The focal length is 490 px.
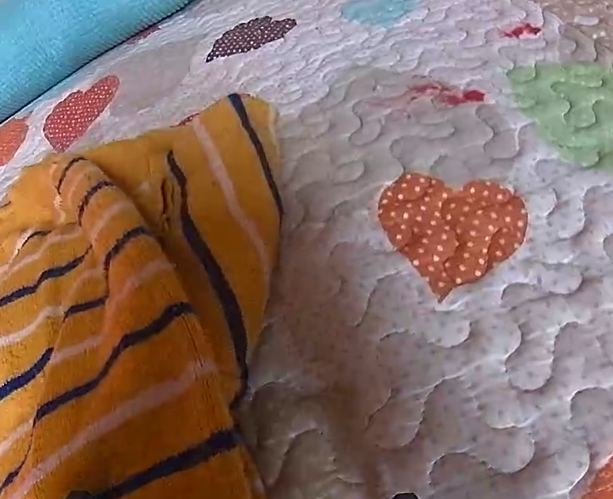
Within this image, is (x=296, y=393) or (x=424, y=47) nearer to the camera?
(x=296, y=393)

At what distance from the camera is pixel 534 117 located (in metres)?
0.20

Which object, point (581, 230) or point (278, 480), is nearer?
point (278, 480)

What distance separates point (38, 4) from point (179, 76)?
0.23m

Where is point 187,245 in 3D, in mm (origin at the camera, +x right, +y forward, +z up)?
(-45, 180, 2)

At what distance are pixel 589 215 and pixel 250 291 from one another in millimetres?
132

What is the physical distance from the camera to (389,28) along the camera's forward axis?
0.972ft

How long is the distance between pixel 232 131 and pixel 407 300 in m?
0.11

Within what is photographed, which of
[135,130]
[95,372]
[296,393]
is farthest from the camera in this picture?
[135,130]

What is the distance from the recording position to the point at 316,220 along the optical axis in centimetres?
20.7

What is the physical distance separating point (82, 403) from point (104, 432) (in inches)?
0.57

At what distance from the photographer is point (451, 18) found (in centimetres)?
28.1

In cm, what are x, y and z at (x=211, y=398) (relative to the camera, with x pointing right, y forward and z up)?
(-2.5, 12.0, -3.8)

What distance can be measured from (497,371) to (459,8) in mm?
254

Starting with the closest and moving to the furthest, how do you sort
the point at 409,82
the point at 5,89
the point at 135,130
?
the point at 409,82 < the point at 135,130 < the point at 5,89

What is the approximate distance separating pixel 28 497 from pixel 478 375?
0.14 m

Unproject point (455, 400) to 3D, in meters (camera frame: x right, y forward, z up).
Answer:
(0.046, 0.138, -0.043)

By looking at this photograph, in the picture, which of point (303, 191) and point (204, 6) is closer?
point (303, 191)

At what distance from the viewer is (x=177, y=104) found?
0.34m

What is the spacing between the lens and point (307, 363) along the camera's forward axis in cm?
16.3

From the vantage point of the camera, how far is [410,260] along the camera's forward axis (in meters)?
0.18

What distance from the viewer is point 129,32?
481 millimetres

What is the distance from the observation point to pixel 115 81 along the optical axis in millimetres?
403
